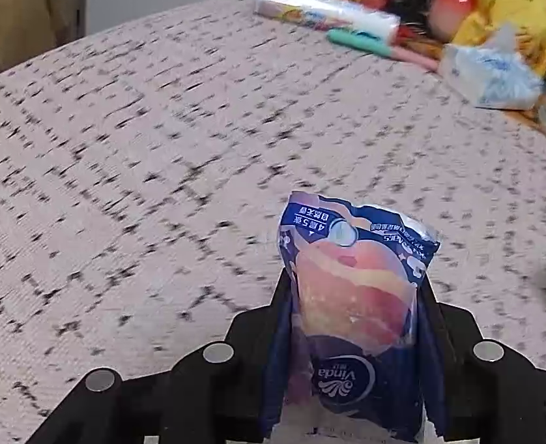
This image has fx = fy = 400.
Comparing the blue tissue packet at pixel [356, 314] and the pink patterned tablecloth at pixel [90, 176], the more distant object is the pink patterned tablecloth.
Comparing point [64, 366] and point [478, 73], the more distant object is point [478, 73].
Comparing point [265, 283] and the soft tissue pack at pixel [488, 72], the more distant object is the soft tissue pack at pixel [488, 72].
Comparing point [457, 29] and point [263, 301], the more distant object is point [457, 29].
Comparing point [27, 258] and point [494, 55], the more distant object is point [494, 55].
